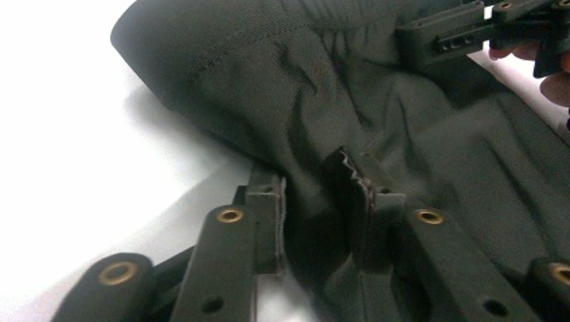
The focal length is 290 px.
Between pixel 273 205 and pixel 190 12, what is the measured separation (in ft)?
0.206

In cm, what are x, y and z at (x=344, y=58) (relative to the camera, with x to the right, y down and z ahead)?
(3.3, -5.7, 16.1)

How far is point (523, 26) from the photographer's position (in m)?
0.131

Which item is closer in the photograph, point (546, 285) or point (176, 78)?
point (546, 285)

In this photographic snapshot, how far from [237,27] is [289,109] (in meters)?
0.030

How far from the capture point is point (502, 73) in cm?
22.0

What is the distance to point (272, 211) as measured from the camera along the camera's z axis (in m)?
0.076

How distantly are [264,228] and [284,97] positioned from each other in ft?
0.142

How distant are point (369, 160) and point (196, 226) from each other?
0.227 ft

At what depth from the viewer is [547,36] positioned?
0.133m

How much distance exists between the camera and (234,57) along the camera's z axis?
3.55 inches

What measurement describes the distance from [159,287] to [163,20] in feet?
0.236

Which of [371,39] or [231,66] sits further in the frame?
[371,39]

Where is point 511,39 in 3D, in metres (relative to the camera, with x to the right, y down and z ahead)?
(0.106, -0.057, 0.136)

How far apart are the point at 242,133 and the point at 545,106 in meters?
0.249

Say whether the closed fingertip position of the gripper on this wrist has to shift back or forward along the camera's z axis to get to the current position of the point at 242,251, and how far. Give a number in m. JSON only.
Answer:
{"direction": "back", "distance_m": 0.053}

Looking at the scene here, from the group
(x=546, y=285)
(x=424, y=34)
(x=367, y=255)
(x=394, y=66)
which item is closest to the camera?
(x=546, y=285)

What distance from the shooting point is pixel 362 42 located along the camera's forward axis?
163 mm

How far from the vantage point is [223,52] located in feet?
0.291

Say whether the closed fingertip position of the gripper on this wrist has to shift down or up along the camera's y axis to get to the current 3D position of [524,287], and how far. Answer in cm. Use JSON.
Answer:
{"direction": "down", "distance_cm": 2.4}

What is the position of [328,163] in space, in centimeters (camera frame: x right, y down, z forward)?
(1.4, 0.1, 9.5)

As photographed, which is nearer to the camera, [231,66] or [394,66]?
[231,66]

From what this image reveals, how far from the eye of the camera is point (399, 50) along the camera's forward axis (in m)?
0.168

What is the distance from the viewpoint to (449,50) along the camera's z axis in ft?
0.486

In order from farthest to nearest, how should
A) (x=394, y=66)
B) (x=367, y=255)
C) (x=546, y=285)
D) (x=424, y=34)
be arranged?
(x=394, y=66) > (x=424, y=34) > (x=367, y=255) > (x=546, y=285)

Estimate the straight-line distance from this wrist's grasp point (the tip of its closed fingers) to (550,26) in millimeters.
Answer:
131

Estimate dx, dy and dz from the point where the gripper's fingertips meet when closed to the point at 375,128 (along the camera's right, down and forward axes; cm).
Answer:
(3.7, -1.9, 4.0)
